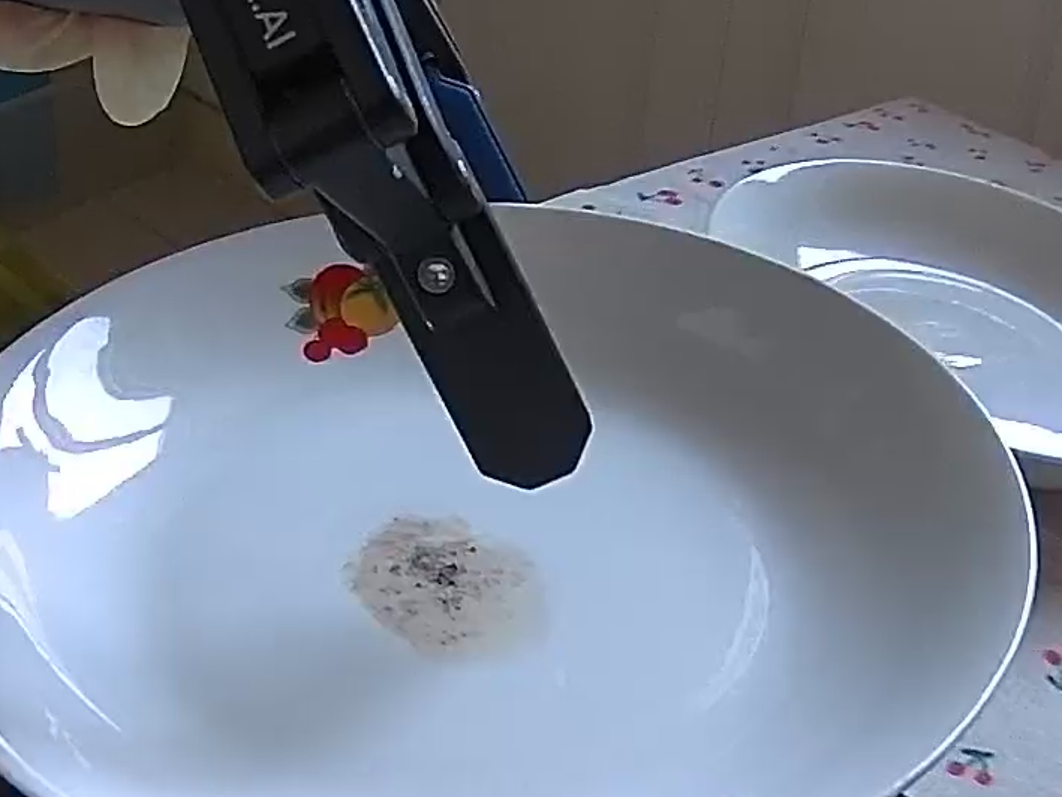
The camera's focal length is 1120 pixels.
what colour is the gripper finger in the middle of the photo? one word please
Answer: black
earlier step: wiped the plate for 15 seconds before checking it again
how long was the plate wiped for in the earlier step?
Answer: 15 seconds
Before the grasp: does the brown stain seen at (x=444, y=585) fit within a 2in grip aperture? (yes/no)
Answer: Yes
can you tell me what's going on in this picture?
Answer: a black gripper finger is over a shiny white plate with a fruit design and a speckled brownish stain, with another white dish on a cherry-patterned cloth behind it.
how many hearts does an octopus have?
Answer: three hearts
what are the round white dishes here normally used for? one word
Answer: eating
